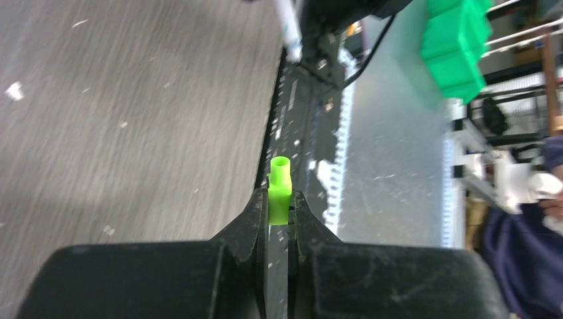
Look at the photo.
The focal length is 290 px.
Depth to pixel (x=513, y=121), please. 280.3 centimetres, roughly.
Camera distance of pixel (x=429, y=92)? 59.5 centimetres.
Of pixel (x=508, y=24) and pixel (x=415, y=229), is the latter farther from the camera? Yes or no? no
Pixel (x=22, y=246) or pixel (x=209, y=159), which one's closer? Pixel (x=22, y=246) is in front.
Would you say pixel (x=182, y=212) lies more than 40 centimetres from where the camera is? Yes or no? no
